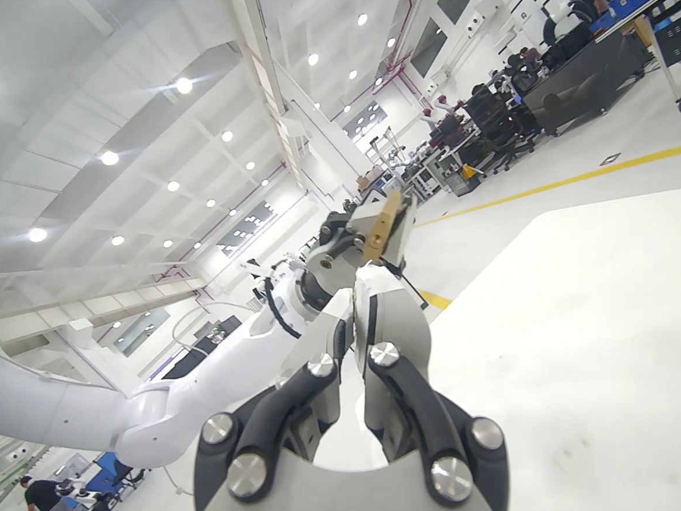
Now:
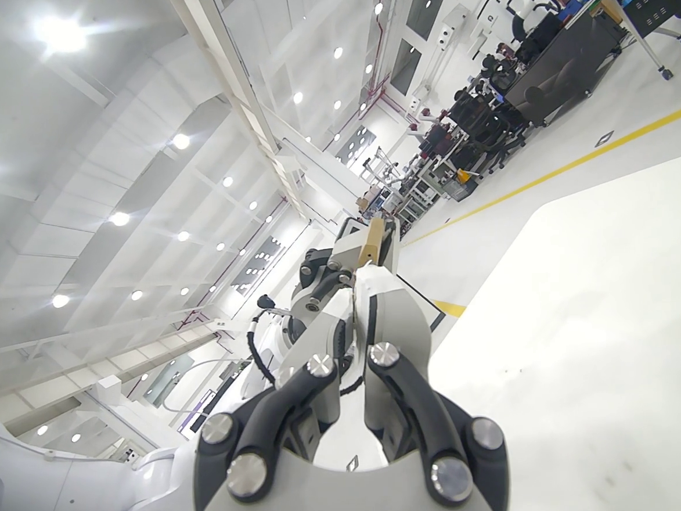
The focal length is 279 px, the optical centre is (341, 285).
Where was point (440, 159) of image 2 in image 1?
[448, 150]
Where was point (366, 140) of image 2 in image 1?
[376, 117]
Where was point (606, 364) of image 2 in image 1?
[578, 358]
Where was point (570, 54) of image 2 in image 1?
[593, 68]
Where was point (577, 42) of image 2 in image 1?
[604, 57]
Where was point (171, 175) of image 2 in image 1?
[169, 119]
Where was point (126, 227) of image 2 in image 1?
[115, 168]
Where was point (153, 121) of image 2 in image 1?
[158, 58]
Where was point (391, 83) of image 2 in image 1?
[411, 62]
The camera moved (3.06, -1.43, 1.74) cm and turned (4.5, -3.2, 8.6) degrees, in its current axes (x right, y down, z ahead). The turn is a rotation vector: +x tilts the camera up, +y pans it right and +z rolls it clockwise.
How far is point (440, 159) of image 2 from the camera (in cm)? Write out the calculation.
In image 1: (448, 150)
Lens distortion: small
With the camera's turn undone = (448, 150) rotated by (-4.5, 3.2, -8.6) degrees = (442, 158)
Shift in x = 442 - 440 = 2 px, too small to triangulate
Depth by eye ≈ 411.9 cm
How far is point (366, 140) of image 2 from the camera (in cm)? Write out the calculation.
In image 1: (376, 117)
Lens distortion: small
With the camera's turn undone = (376, 117) rotated by (-4.5, 3.2, -8.6) degrees = (367, 140)
Shift in x = 367 - 366 = 1 px, too small to triangulate
Depth by eye ≈ 624.3 cm
